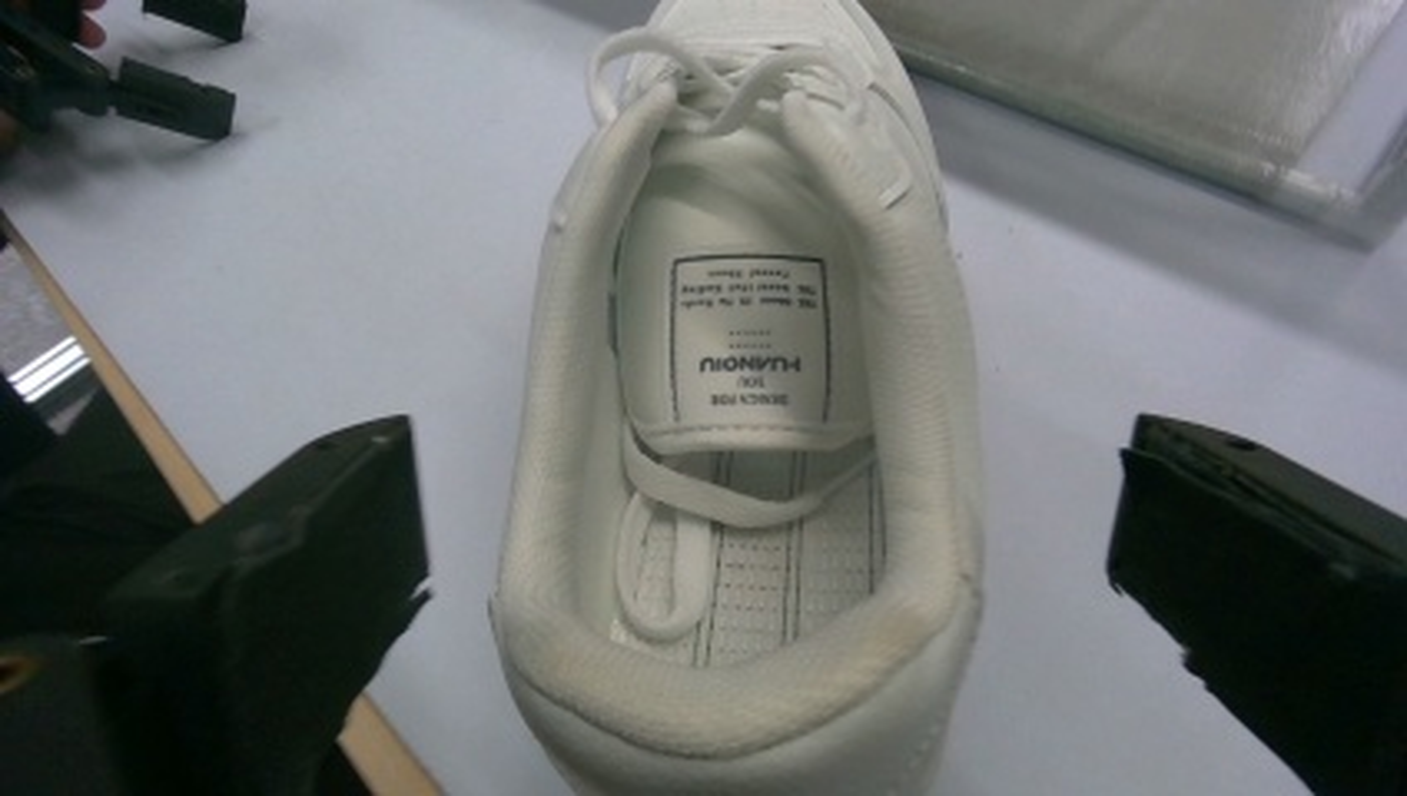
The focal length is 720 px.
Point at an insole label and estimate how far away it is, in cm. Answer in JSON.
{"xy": [748, 310], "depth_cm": 15.8}
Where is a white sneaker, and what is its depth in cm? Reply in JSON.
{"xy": [764, 402], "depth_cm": 15.4}
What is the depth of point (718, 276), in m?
0.161
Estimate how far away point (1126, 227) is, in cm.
23.5
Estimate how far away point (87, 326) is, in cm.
27.8
